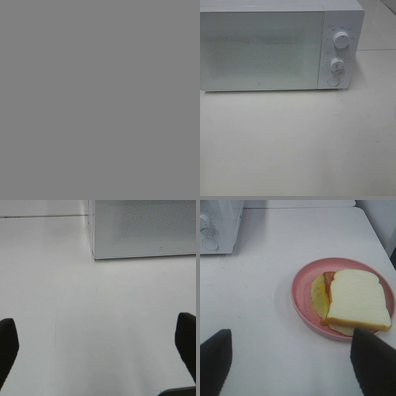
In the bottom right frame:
- the round pink plate at pixel (x=302, y=291) lateral displacement: right 1.1 in
- fingertip plane to the sandwich at pixel (x=357, y=299): 9.5 in
- gripper advance to level with the round pink plate at pixel (x=302, y=291): 12.2 in
- the sandwich at pixel (x=357, y=299) left-right relation to gripper: right
